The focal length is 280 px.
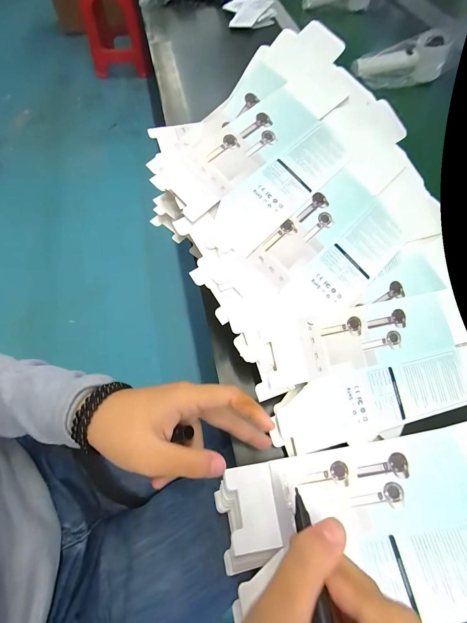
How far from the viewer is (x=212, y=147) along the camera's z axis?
0.28 meters

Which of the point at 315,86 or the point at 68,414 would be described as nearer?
the point at 68,414

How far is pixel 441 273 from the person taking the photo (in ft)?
0.99

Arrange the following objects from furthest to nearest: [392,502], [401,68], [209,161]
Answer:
[401,68]
[209,161]
[392,502]

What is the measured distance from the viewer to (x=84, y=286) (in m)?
2.06

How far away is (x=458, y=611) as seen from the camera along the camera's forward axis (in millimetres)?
197

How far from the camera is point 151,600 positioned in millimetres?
292

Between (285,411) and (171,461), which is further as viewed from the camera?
(285,411)

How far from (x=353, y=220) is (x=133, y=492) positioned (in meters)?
0.42

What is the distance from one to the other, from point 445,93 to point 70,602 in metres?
0.98

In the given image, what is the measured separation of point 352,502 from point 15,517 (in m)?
0.32

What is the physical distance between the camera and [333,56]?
0.37 m

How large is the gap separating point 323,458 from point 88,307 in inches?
87.59

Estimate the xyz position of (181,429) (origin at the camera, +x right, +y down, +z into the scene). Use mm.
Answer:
(-41, 91, 219)

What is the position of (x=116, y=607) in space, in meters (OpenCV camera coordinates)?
(-0.121, 0.306, 0.292)

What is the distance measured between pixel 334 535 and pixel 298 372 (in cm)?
12.7

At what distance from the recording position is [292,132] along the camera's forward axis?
0.31 metres

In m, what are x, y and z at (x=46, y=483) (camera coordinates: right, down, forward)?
(-0.211, 0.195, 0.319)

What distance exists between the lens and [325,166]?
1.012 ft

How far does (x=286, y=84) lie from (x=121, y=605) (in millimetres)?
593

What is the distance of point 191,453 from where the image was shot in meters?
0.20

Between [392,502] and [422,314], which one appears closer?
[392,502]

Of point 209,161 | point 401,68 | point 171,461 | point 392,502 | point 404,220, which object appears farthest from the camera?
point 401,68
